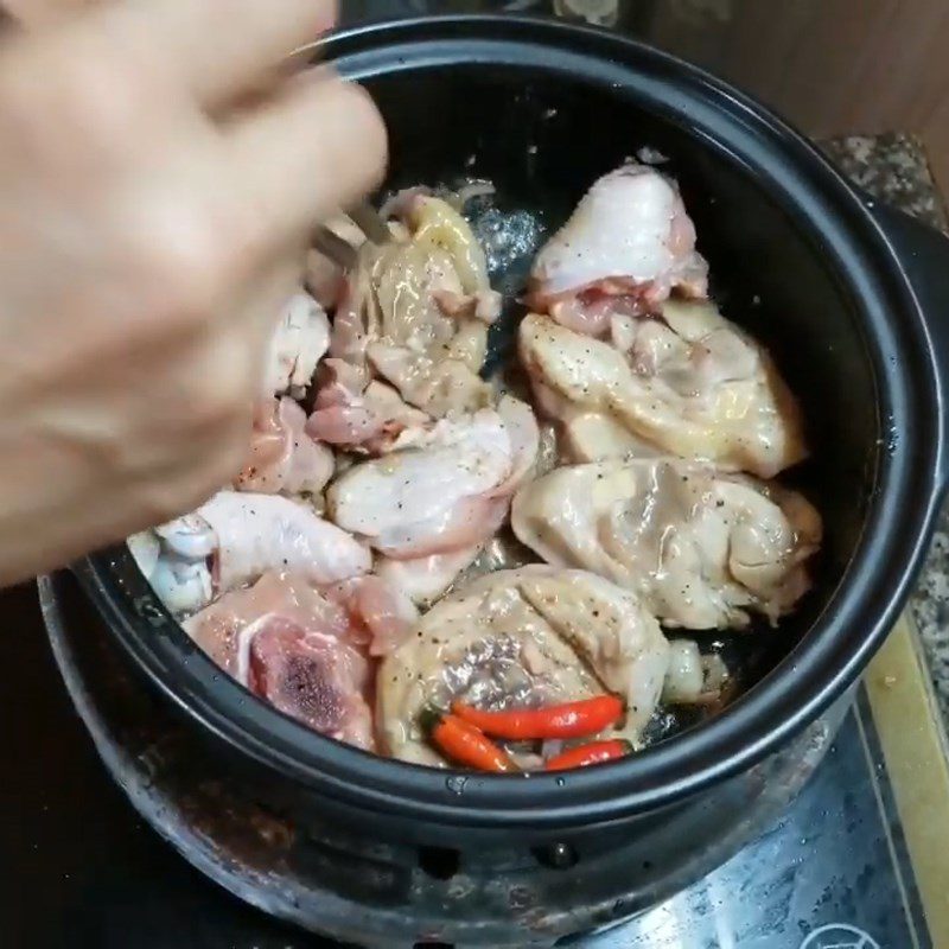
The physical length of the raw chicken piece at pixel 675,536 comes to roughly 91 mm.
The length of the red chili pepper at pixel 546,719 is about 46 mm.
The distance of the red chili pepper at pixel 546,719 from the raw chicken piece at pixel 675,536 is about 79 mm.
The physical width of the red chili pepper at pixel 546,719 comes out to 8 mm.
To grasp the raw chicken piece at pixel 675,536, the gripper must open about 48 mm.
